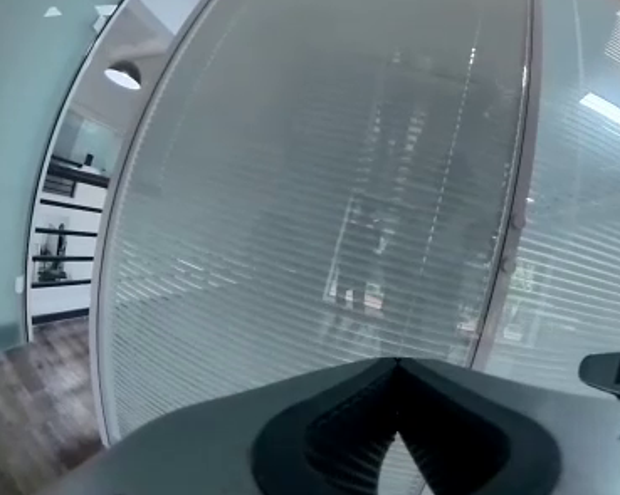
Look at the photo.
Is pixel x=232, y=165 nearer to the camera than pixel x=402, y=250, or the other way round?
(A) pixel x=232, y=165
(B) pixel x=402, y=250
Answer: (B) pixel x=402, y=250
Estimate the distance between the camera and pixel x=163, y=213.
(A) 73.6 cm
(B) 37.2 cm
Answer: (A) 73.6 cm
What's the camera depth reading for pixel x=352, y=180?
(A) 157.0 cm
(B) 94.4 cm
(C) 56.8 cm
(D) 34.2 cm
Answer: (C) 56.8 cm
depth of pixel x=604, y=358
(A) 6.1 cm
(B) 16.0 cm
(C) 9.9 cm
Answer: (C) 9.9 cm
At what distance from the camera does pixel x=222, y=314 appear?
(A) 66.7 cm
(B) 125.0 cm
Answer: (A) 66.7 cm
What's the camera's distance to pixel x=580, y=171?
(A) 37.6 cm
(B) 77.2 cm
Answer: (A) 37.6 cm
What distance is there between pixel x=232, y=165 and pixel x=402, y=250?
(A) 22.2 cm
(B) 48.3 cm
(C) 105.2 cm
Answer: (B) 48.3 cm
